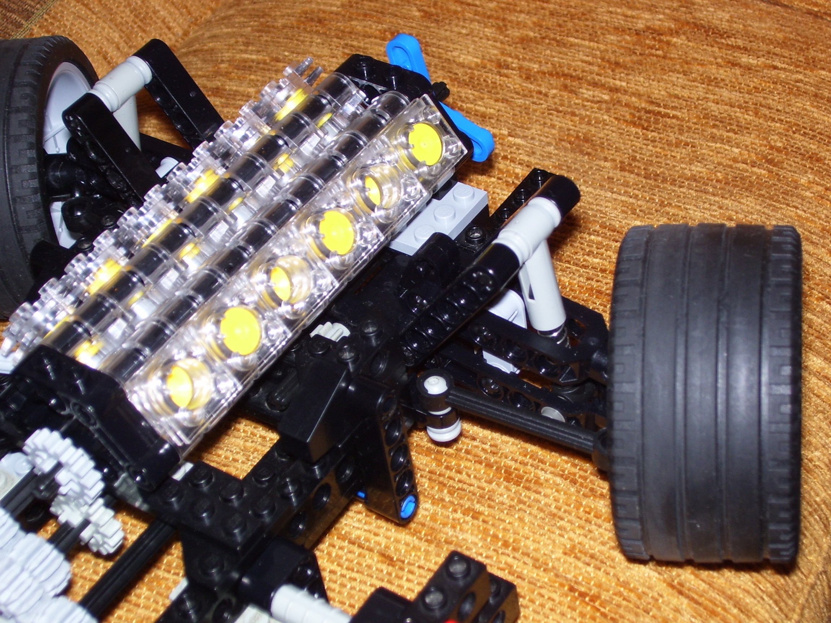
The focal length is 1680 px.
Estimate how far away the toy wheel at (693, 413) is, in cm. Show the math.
Endpoints: (704, 223), (704, 562)
True size ≈ 6.9 cm
Size in the image = 562 − 223 = 339 px
Depth = focal length × true size / size in the image = 1680 × 6.9 / 339 = 34.2 cm
